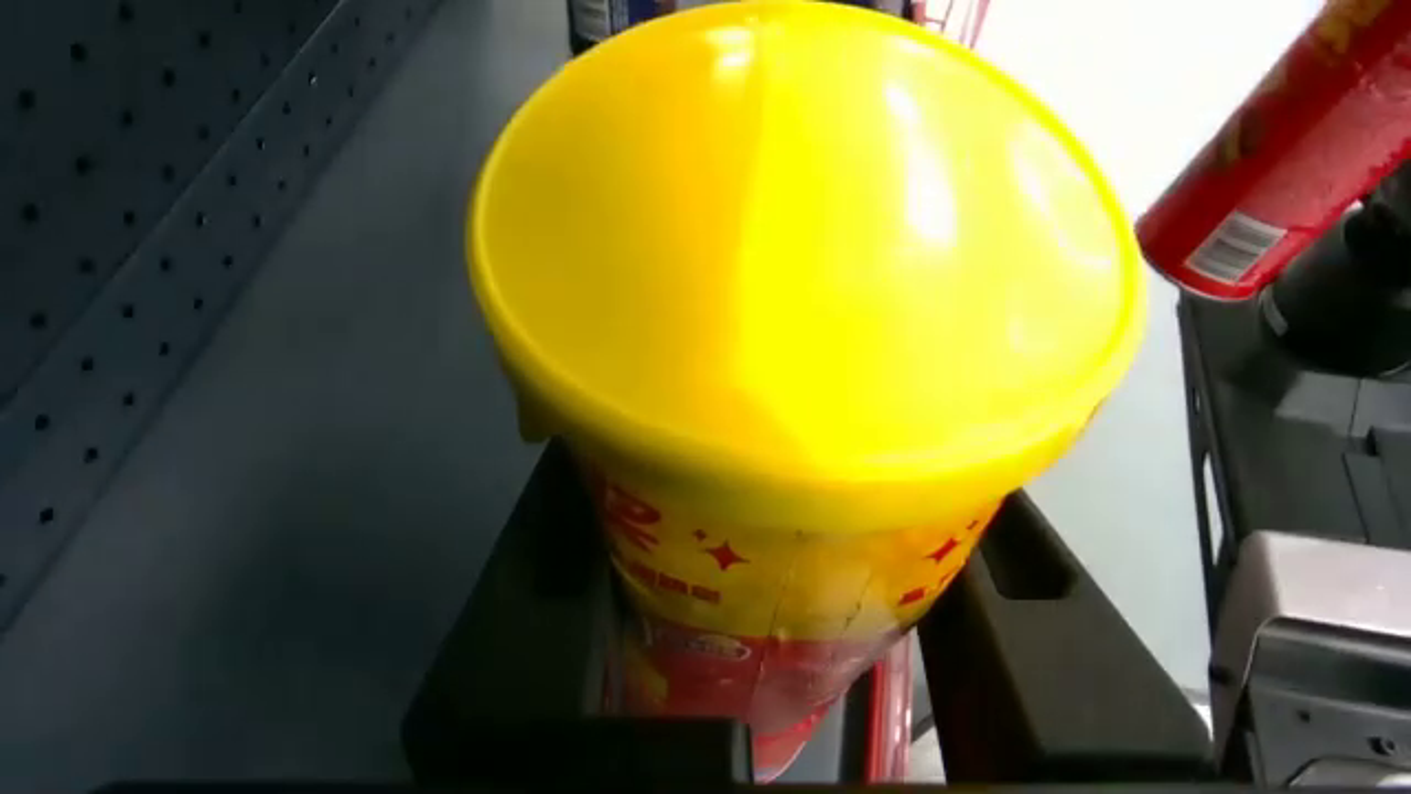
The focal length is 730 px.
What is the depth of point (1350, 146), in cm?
28.7
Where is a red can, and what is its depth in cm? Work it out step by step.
Location: (1310, 142)
Endpoints: (1244, 102), (1354, 197)
Apparent span = √((1354 - 1244)² + (197 - 102)²) = 145 px
Actual span ≈ 5.9 cm
Depth = focal length · actual span / apparent span = 730 · 5.9 / 145 = 29.7 cm
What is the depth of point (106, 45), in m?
0.259
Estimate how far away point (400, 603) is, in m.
0.261
